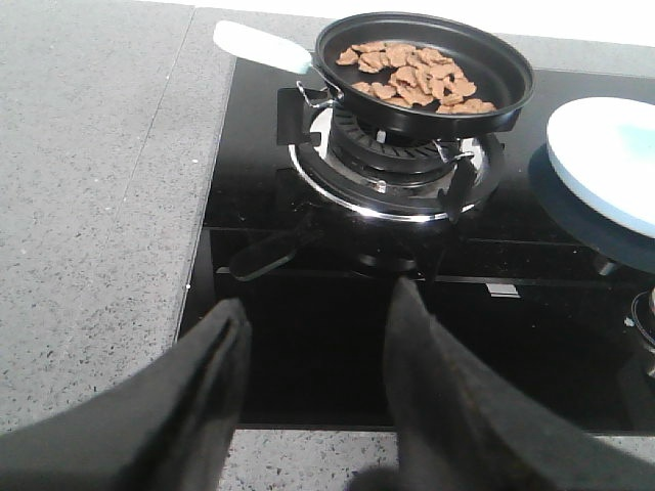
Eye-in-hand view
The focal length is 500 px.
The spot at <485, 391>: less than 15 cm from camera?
Yes

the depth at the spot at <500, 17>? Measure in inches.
25.3

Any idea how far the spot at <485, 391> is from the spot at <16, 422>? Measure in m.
0.262

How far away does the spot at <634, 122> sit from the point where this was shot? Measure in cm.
48.7

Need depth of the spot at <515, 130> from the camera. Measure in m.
0.487

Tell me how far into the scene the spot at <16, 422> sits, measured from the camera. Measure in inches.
10.0

